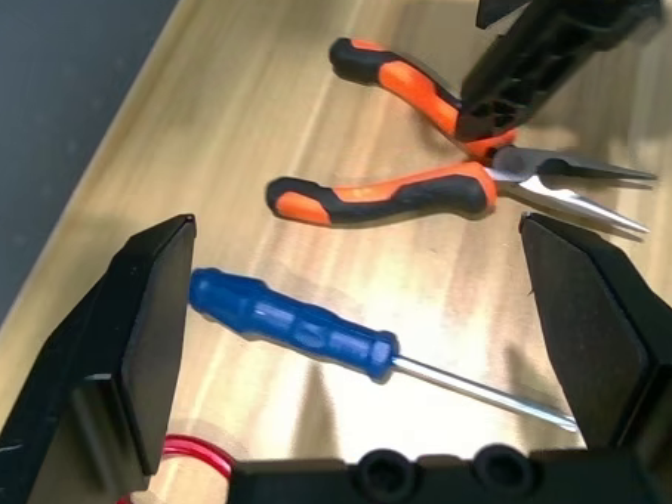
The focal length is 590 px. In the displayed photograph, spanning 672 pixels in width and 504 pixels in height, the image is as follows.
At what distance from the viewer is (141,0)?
0.313m

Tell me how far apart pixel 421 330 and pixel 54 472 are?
20.0cm

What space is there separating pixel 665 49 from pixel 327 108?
179 mm

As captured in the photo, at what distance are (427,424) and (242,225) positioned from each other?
12.5cm

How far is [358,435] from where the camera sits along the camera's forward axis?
246mm

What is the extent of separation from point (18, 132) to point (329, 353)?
0.167 meters

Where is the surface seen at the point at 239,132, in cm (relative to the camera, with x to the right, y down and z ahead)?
(-5.1, -6.3, 30.4)

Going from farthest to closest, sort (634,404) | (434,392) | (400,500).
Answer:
(434,392)
(634,404)
(400,500)

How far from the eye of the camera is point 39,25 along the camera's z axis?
252 mm

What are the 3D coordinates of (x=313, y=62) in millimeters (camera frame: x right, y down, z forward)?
(-13, -104, 315)

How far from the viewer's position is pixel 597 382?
3.83 inches

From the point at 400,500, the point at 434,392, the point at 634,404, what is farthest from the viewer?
the point at 434,392

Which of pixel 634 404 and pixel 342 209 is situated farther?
pixel 342 209

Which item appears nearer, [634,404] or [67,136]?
[634,404]

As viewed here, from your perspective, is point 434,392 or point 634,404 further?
point 434,392

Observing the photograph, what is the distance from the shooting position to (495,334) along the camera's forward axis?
254 millimetres

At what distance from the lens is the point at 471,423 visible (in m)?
0.243

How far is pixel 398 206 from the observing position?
0.266m

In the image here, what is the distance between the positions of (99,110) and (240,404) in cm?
16.9

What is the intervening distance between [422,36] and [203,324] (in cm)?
19.2

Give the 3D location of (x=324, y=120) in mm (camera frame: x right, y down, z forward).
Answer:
(-6, -68, 300)

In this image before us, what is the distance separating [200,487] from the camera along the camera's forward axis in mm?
245

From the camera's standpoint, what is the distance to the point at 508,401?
0.240 m
